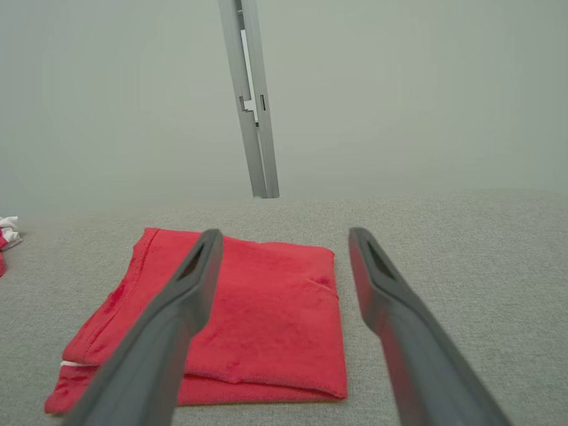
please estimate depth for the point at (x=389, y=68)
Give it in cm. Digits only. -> 69.6
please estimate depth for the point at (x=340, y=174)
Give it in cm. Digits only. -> 81.7
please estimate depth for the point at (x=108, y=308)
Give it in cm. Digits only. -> 26.9
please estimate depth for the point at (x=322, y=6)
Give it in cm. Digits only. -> 66.0
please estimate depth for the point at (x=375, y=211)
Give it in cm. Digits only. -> 44.8
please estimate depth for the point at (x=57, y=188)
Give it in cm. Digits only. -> 96.5
